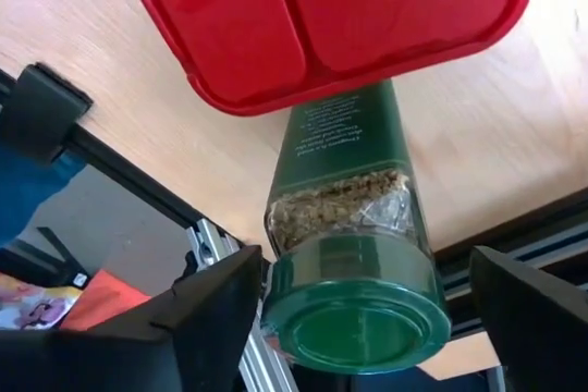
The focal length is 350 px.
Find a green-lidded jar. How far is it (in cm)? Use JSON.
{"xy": [356, 320], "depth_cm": 8.0}
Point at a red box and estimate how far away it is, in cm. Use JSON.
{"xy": [271, 53], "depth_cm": 6.5}
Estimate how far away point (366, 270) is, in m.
0.075
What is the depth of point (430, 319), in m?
0.078
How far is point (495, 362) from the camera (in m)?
0.316
